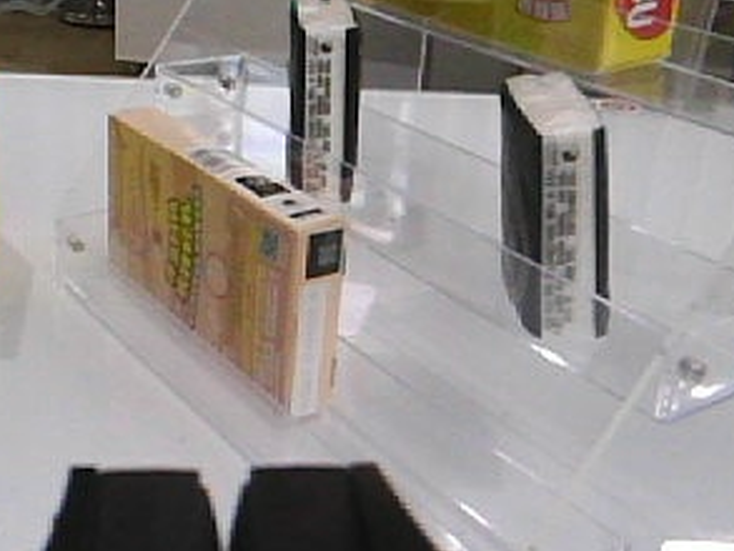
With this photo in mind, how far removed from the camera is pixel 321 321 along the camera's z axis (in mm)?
473

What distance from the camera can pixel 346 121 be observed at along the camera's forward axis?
1.616 feet

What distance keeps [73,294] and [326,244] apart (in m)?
0.172

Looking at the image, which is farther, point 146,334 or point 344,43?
point 146,334

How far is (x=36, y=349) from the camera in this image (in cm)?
52.6

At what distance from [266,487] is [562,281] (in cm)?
29.9

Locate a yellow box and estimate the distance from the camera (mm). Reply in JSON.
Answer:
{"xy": [224, 259], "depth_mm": 495}

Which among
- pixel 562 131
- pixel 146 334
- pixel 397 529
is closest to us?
pixel 397 529

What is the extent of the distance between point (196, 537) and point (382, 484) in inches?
0.71

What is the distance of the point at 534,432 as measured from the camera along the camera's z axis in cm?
50.7

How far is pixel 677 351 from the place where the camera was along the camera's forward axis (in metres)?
0.371

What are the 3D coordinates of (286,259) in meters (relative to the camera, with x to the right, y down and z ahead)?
(-0.030, -0.006, 0.457)

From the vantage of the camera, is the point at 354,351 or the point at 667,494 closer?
the point at 667,494

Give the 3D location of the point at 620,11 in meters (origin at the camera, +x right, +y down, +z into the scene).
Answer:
(0.087, -0.092, 0.441)

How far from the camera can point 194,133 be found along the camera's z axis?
533 mm

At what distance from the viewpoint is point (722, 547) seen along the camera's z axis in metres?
0.452

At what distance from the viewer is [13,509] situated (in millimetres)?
425

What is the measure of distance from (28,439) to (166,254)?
0.356 ft
